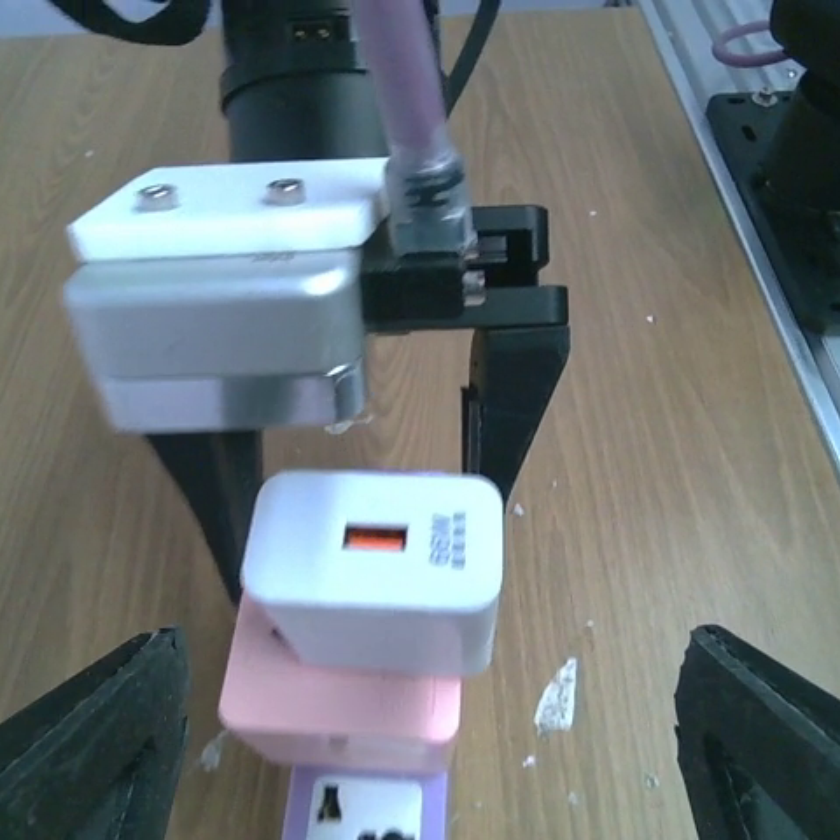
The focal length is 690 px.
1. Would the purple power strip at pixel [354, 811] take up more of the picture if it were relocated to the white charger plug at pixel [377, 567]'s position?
Yes
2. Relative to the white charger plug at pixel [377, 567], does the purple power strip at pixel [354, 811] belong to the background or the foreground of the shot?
The background
